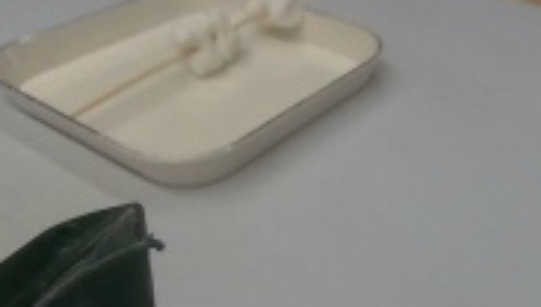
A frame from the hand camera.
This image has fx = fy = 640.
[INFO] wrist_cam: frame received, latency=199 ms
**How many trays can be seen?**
There is one tray in view.

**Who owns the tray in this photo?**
I can't tell from the photo who owns the tray.

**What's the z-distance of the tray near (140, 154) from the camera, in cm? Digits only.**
26.7

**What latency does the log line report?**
The log line reports a latency of 199 ms.

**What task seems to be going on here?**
Possibly picking up or placing white puffy items

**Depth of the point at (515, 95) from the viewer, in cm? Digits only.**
31.7

